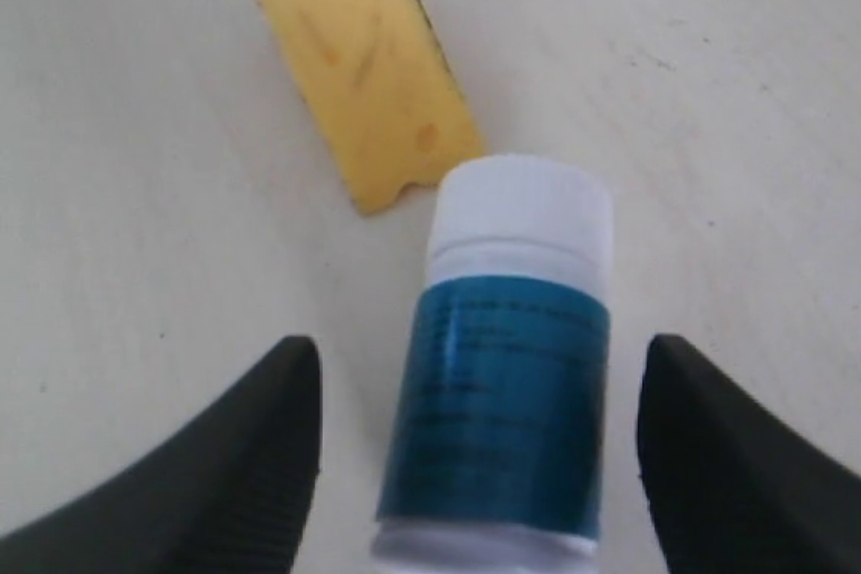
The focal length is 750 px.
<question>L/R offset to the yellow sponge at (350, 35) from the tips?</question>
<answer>Left by 1.2 inches.</answer>
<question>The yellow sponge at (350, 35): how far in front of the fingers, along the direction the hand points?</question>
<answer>~2.8 inches.</answer>
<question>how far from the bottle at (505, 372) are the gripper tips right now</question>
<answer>~0.5 inches.</answer>
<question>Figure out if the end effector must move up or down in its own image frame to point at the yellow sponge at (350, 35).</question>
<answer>Up.</answer>
